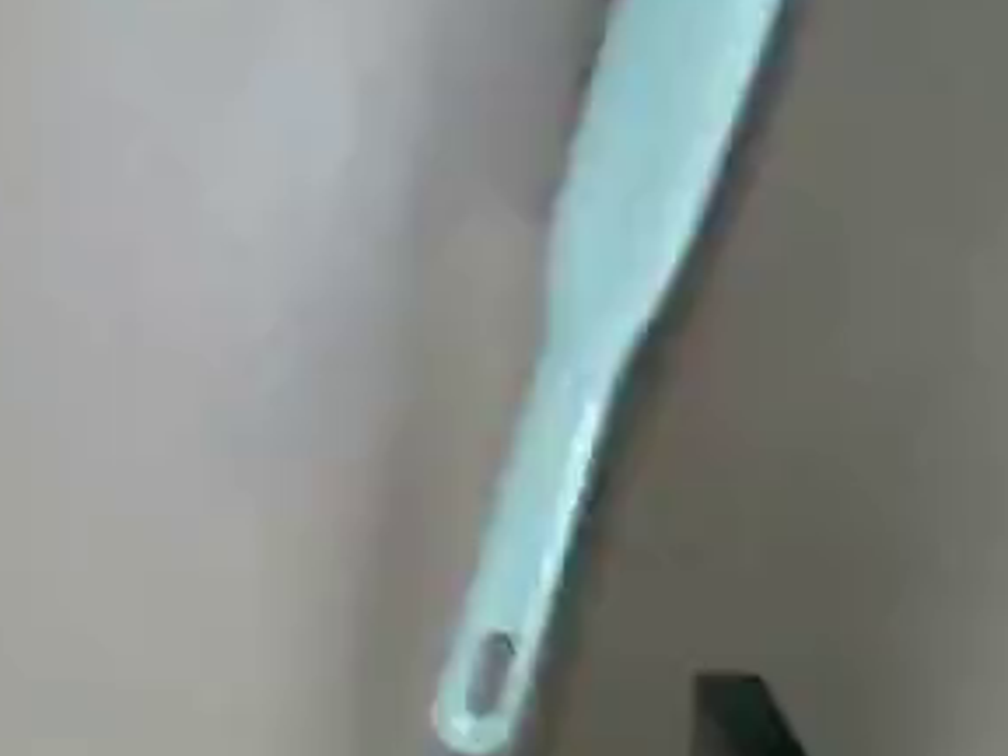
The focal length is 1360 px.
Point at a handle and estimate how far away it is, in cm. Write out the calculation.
Pixel: (481, 705)
Endpoints: (466, 754), (579, 357)
Apparent size = √((579 − 466)² + (754 − 357)²) = 413 px
True size ≈ 12.2 cm
Distance from the camera = focal length × true size ÷ apparent size = 1360 × 12.2 ÷ 413 = 40.2 cm
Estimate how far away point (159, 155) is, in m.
0.444
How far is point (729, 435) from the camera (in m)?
0.445
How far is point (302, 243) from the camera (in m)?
0.447
